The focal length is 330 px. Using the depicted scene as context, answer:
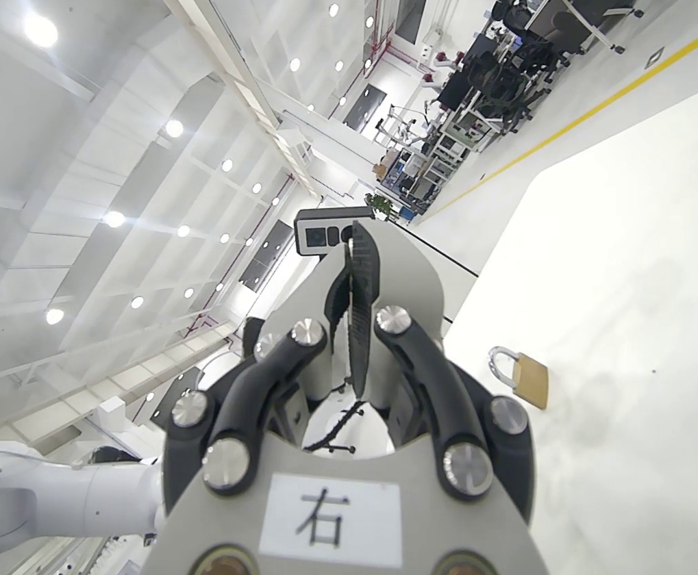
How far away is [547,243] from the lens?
1.527ft

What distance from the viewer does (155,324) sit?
5.88 m

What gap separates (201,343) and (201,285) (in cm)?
117.6

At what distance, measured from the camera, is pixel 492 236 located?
9.671 ft

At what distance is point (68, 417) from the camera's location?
4.43 m

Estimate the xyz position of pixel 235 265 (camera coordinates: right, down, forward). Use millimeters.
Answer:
(-2351, -444, 6821)

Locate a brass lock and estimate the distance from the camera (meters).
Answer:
[524,379], 0.332 meters

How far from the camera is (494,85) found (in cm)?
410.0

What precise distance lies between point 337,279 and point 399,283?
0.068ft

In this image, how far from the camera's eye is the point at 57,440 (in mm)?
4375

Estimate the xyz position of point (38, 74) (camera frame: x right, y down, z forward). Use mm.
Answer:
(-2445, -1646, 2147)

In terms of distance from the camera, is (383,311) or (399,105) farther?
(399,105)

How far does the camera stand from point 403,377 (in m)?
0.09

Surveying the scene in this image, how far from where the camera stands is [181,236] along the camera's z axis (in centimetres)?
508.7

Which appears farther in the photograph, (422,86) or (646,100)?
(422,86)

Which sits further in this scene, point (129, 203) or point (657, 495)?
point (129, 203)

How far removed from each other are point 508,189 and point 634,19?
1.69 meters

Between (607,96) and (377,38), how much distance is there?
5.40m
